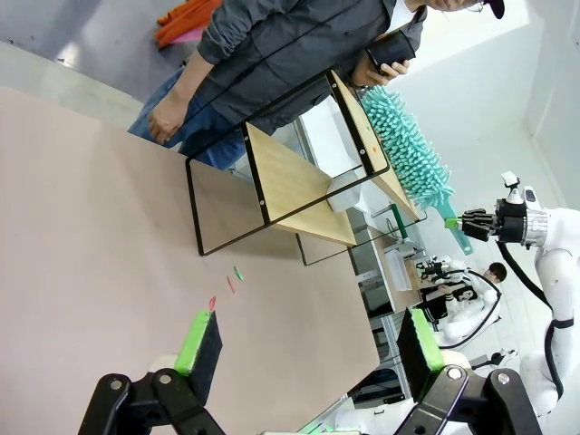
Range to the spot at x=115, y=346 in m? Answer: 0.378 m
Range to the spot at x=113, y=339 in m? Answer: 0.381 m
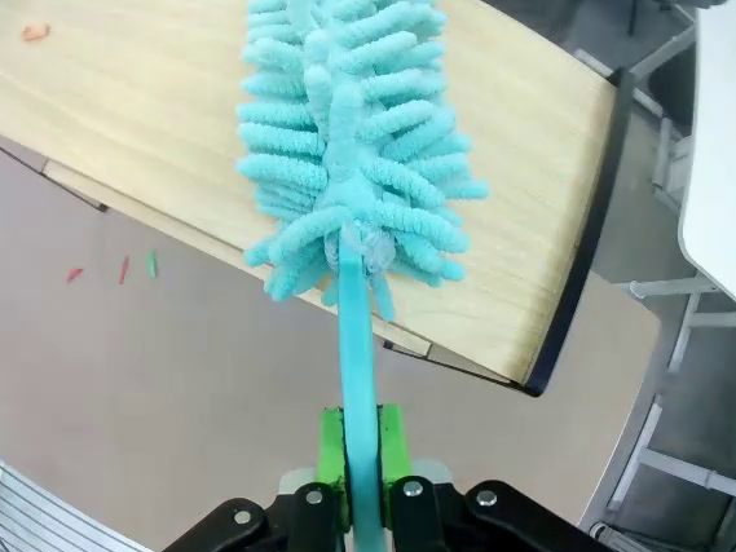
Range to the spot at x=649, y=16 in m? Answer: 1.438 m
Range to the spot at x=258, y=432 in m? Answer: 0.522 m
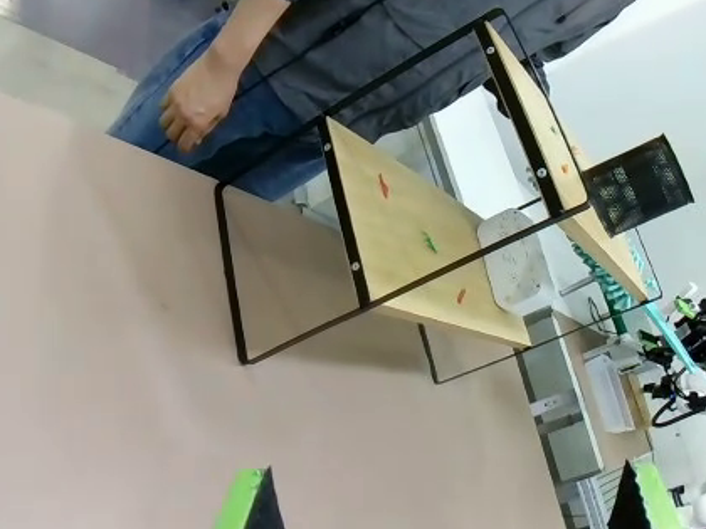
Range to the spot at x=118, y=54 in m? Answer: 1.933 m
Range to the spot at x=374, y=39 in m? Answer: 0.709 m
